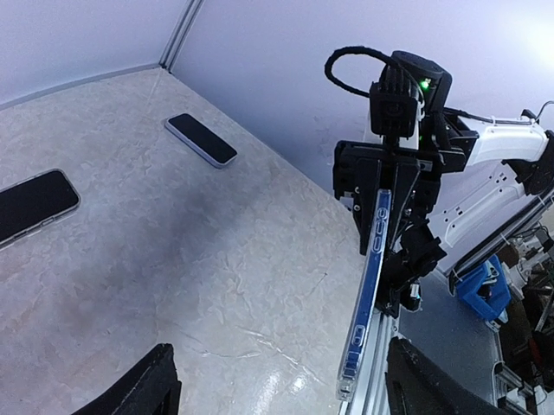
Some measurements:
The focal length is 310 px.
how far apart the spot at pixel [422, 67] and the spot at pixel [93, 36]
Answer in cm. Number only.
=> 59.7
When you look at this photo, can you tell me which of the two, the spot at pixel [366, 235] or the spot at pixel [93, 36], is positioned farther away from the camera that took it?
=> spot at pixel [93, 36]
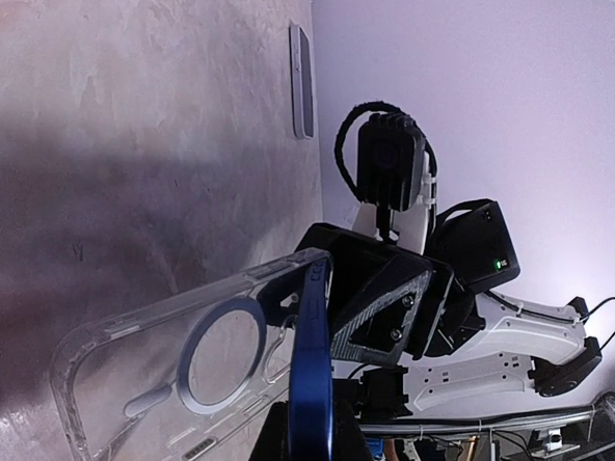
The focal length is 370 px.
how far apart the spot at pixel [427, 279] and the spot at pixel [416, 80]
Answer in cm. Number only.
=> 57.3
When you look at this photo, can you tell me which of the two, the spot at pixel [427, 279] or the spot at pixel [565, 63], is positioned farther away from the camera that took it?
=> spot at pixel [565, 63]
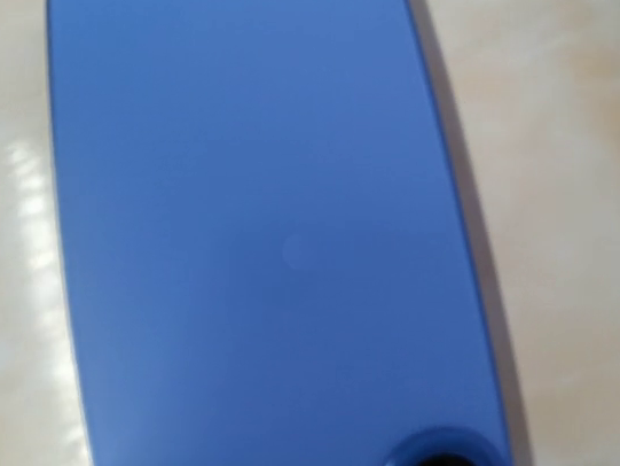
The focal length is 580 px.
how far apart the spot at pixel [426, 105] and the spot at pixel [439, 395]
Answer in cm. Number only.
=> 5.3
